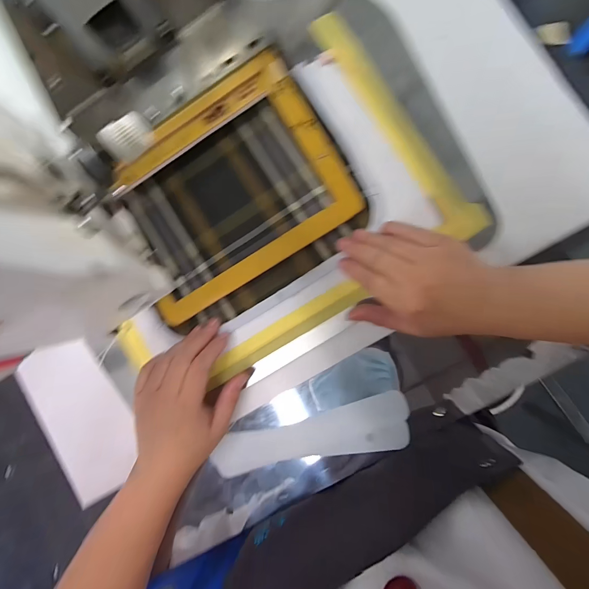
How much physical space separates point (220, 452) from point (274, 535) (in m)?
0.085

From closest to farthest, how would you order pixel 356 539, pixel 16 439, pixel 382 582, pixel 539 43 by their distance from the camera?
pixel 382 582 < pixel 356 539 < pixel 539 43 < pixel 16 439

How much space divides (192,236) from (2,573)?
16.96 inches

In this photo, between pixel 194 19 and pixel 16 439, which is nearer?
pixel 194 19

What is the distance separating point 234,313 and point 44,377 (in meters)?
0.211

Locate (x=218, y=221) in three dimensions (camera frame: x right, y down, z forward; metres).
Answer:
(-0.077, -0.074, 0.297)

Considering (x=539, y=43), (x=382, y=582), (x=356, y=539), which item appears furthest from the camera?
(x=539, y=43)

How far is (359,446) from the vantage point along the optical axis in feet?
0.925

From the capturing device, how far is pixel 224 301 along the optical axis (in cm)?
29.6

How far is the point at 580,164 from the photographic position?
0.255m

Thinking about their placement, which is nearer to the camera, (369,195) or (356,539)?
(356,539)

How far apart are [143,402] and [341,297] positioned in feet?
0.654

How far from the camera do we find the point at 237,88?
0.272 meters

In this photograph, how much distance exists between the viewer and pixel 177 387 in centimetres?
24.9

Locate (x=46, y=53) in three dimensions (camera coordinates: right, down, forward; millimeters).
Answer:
(-200, -194, 236)

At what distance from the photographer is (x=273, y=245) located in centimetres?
27.5

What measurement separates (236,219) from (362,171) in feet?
0.431

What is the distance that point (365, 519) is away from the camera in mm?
239

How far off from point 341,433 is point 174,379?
164 mm

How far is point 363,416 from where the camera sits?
0.918ft

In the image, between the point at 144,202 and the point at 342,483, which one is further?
the point at 144,202

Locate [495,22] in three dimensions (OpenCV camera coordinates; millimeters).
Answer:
(183, -248, 266)

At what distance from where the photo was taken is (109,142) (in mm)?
151
